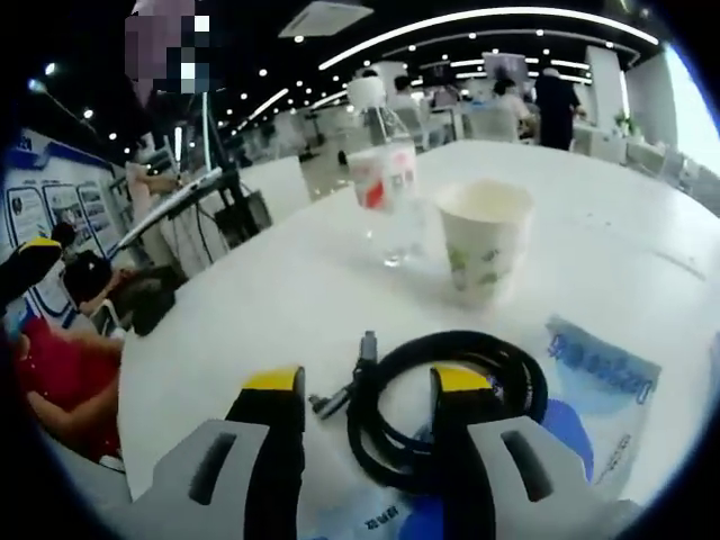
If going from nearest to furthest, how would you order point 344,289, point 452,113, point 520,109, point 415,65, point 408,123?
point 344,289
point 520,109
point 408,123
point 452,113
point 415,65

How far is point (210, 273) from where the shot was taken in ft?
1.08

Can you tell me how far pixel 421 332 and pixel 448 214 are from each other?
0.09 m

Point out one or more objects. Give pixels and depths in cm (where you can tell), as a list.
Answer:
- coiled black cable [501,361]
- blue-and-white packet [602,371]
- white table [259,293]: 25.3 cm
- paper cup [484,242]: 12.7 cm
- clear water bottle [383,180]

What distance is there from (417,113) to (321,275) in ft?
8.44

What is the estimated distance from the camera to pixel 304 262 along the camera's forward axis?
285 millimetres

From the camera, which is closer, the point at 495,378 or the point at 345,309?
the point at 495,378

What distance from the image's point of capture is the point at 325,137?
4.54 meters

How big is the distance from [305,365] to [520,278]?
192 mm

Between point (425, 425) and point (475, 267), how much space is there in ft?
0.33

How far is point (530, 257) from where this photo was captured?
7.72 inches

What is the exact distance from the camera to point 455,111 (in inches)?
105.96

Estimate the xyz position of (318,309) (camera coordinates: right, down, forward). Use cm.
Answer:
(-4.2, 4.0, 20.9)

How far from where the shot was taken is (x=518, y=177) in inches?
14.82

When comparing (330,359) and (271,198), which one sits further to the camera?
(271,198)

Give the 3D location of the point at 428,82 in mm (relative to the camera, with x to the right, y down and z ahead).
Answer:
(865, -2532, 2520)

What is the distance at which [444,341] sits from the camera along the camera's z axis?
0.461 feet

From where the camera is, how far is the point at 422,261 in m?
0.23
